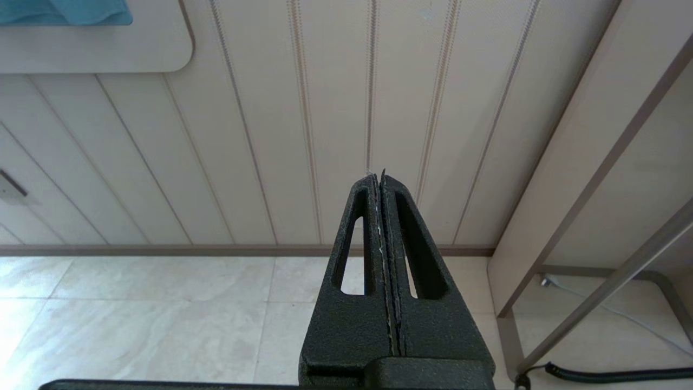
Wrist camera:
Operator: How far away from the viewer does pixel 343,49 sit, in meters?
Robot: Close to 0.594 meters.
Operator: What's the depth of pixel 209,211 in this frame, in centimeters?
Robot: Estimated at 88.9 centimeters.
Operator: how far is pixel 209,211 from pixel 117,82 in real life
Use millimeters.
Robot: It's about 357 millimeters.
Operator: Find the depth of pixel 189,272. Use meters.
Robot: The depth is 0.970 meters.
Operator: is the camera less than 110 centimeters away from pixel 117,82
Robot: yes
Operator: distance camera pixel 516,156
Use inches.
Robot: About 29.5 inches.
